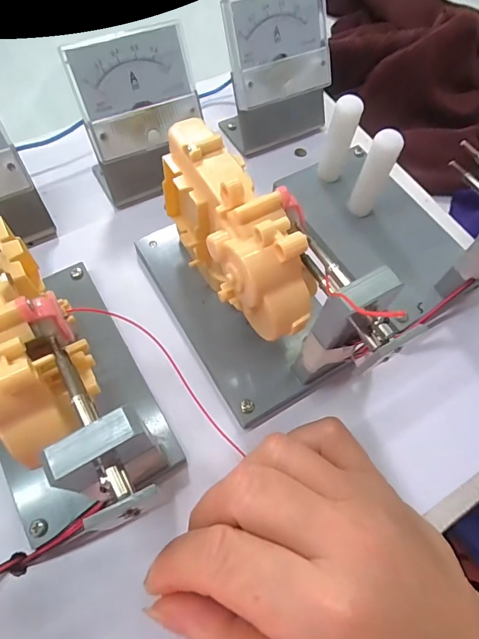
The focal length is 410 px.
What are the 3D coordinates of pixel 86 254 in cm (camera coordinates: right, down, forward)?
(-8.9, -3.8, 24.1)

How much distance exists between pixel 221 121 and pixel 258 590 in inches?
10.99

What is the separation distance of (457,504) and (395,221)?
157 mm

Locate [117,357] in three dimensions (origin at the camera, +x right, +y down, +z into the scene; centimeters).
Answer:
(-6.1, 1.9, 20.8)

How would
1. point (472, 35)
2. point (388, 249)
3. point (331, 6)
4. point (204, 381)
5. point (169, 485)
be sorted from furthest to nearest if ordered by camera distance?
point (331, 6) → point (472, 35) → point (388, 249) → point (204, 381) → point (169, 485)

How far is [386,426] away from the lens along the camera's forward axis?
0.206 metres

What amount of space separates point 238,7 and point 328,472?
0.246 m

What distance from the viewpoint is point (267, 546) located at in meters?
0.137

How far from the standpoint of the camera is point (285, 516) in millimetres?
141

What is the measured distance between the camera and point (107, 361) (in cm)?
20.4

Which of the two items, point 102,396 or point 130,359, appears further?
point 130,359

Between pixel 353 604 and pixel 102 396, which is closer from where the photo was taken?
pixel 353 604

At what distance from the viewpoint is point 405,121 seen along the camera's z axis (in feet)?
1.234

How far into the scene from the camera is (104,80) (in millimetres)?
216

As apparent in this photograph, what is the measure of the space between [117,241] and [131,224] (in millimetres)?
14

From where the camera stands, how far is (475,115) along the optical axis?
0.374 metres

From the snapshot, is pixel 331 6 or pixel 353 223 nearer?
pixel 353 223

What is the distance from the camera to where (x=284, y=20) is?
245mm

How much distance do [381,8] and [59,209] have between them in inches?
15.72

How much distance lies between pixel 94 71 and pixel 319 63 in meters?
0.138

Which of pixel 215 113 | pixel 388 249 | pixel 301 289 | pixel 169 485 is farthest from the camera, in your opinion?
pixel 215 113

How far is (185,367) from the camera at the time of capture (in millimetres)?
212

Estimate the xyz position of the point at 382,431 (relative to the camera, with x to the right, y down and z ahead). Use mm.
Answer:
(70, 55, 204)
